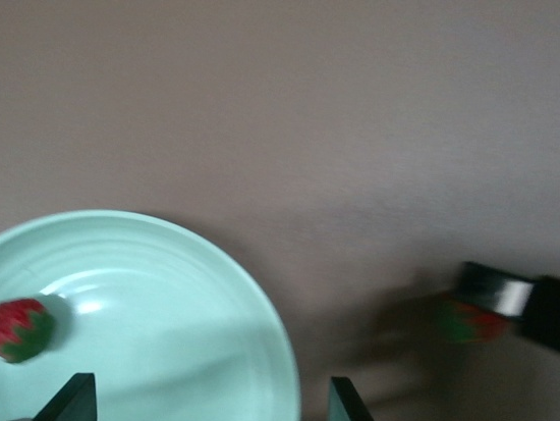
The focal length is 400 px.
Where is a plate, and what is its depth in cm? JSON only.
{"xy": [180, 336], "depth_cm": 22.0}
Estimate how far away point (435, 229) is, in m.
0.24
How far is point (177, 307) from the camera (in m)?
0.22
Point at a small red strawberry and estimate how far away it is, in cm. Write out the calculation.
Pixel: (20, 326)
Endpoints: (21, 299), (21, 361)
Span in pixels = 361 - 299 = 62 px
Physical span ≈ 3.0 cm
Depth = focal length × physical span / span in pixels = 400 × 3.0 / 62 = 19.4 cm
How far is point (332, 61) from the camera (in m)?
0.23
